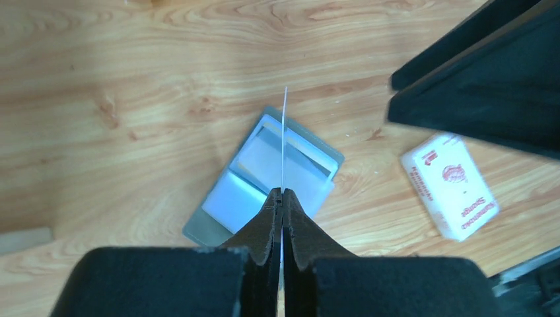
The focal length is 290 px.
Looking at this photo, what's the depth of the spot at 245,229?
0.091 m

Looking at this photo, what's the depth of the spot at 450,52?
0.165 m

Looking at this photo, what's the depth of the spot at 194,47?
0.297 m

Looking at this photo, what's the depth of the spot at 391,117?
0.140 m

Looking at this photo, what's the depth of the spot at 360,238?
0.313 m

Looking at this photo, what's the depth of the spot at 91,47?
0.273 m

